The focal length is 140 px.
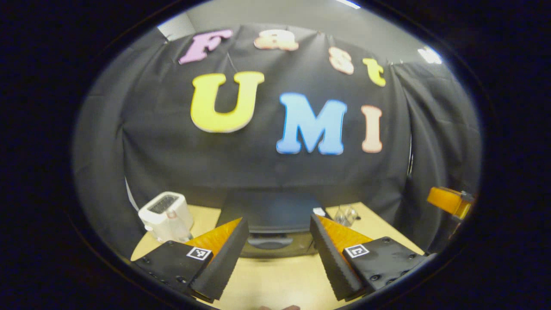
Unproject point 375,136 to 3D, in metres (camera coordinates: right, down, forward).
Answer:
(0.657, -0.157, 0.728)

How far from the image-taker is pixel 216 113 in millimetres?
578

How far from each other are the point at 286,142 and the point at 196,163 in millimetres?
482

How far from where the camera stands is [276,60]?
56.8 centimetres

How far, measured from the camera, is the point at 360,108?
68.1cm

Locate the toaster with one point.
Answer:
(165,215)

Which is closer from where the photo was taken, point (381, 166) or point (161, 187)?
point (161, 187)

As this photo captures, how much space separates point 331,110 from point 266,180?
0.553 m

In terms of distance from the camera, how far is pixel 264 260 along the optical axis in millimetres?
340

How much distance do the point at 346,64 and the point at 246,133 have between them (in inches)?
32.28

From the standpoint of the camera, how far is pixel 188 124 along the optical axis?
0.564 meters

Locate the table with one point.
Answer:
(275, 276)

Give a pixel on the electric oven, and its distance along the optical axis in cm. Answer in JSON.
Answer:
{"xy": [269, 224], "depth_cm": 31.8}

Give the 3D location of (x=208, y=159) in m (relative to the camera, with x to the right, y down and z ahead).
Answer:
(-0.338, 0.011, 0.629)

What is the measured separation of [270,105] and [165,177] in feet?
2.444

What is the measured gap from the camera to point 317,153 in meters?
0.708

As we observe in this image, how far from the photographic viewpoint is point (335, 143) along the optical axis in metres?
0.715

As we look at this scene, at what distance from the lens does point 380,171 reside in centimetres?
78.8

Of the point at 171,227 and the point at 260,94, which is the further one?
the point at 260,94

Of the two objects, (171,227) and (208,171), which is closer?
(171,227)
